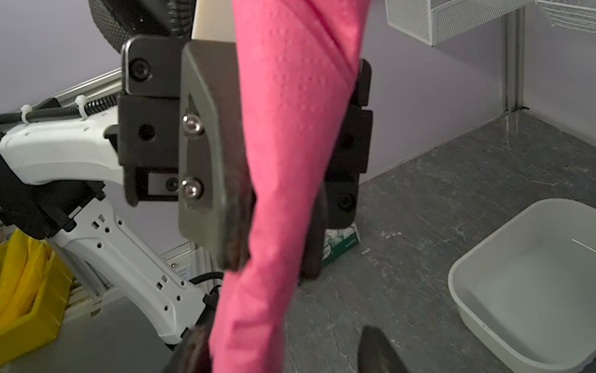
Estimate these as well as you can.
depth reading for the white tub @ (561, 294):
54.8 cm
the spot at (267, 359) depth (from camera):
7.4 cm
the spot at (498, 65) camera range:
84.6 cm
